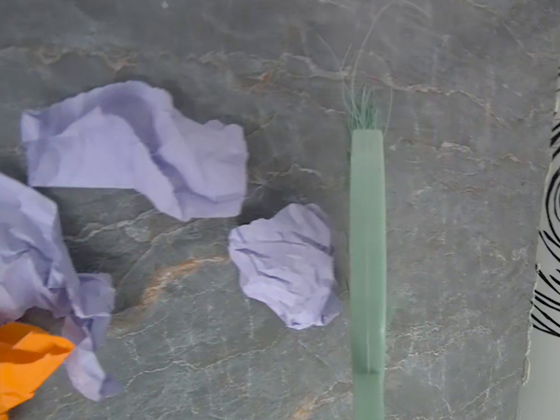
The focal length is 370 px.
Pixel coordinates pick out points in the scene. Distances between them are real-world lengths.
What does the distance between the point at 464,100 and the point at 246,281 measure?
0.216 m

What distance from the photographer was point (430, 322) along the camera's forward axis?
26.8cm

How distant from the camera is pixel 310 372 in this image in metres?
0.227

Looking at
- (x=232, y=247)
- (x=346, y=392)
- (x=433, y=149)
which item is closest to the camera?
(x=232, y=247)

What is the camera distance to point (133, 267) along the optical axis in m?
0.194

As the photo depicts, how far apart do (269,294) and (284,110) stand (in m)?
0.098

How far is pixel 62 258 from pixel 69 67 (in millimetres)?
75

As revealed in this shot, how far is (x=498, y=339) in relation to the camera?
0.302 meters

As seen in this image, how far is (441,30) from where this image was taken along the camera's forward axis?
272 mm

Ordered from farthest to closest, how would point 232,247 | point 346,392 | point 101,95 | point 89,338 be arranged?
1. point 346,392
2. point 232,247
3. point 101,95
4. point 89,338

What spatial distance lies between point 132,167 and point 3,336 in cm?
7.9

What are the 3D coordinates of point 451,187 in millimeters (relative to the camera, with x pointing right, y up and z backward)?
(136, 17, -276)

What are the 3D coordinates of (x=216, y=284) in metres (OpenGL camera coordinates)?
(-0.032, -0.038, -0.207)

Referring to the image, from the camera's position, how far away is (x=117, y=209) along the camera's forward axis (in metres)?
0.193

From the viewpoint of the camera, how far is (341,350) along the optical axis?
9.32 inches

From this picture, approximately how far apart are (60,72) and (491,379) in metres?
0.364

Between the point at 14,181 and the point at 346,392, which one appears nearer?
the point at 14,181

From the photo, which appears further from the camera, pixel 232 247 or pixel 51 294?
pixel 232 247

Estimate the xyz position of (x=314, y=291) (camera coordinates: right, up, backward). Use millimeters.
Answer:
(21, -45, -216)

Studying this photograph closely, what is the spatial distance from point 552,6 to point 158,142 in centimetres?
37.9

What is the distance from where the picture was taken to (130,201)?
0.639ft

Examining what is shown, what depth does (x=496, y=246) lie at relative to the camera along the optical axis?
11.80 inches
